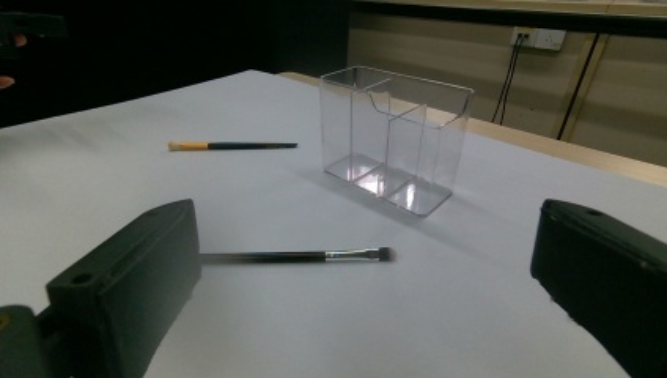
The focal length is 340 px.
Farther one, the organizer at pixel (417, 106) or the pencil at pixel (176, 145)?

the pencil

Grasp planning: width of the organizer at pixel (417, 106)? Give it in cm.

roughly 13.2 cm

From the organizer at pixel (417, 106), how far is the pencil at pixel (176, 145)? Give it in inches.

roughly 11.3 in

